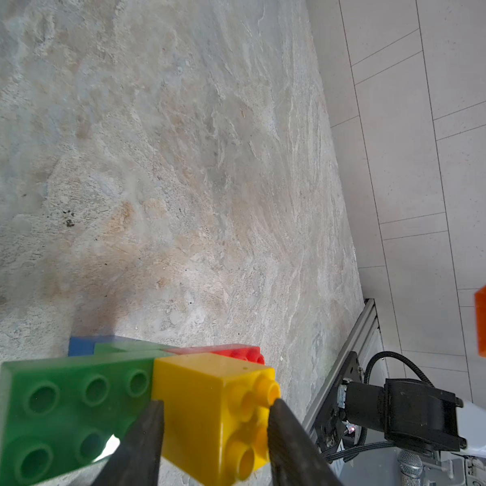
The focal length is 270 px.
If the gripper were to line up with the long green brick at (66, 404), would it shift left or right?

left

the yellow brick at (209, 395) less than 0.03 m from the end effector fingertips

yes

